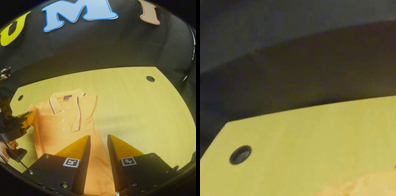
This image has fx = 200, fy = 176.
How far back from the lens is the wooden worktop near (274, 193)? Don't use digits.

Eleven inches.

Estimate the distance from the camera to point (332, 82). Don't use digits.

Eighteen inches.

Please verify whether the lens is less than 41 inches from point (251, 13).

Yes.

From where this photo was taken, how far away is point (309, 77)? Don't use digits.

Eighteen inches.

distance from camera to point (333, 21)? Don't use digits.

Fifteen inches.

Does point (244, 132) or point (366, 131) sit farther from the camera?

Point (244, 132).

